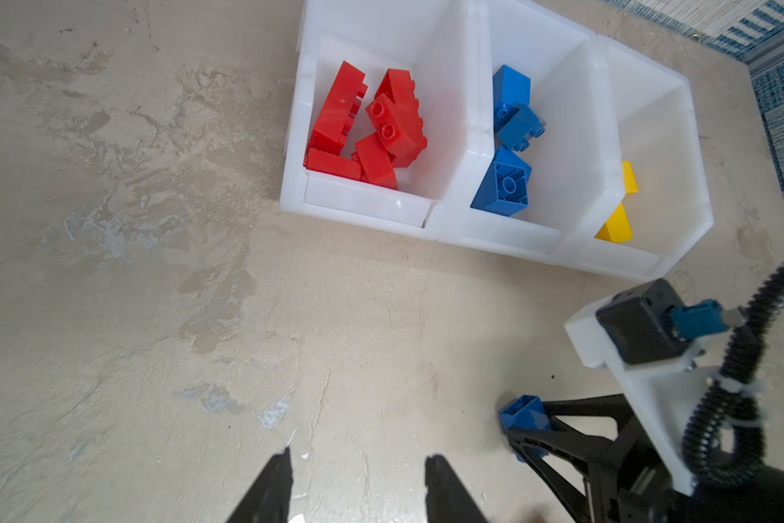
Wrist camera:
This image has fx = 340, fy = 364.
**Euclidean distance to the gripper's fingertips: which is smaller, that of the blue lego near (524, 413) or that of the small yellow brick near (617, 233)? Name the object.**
The blue lego.

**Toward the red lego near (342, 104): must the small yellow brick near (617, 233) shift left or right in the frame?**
Left.

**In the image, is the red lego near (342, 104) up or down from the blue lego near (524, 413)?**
Up.

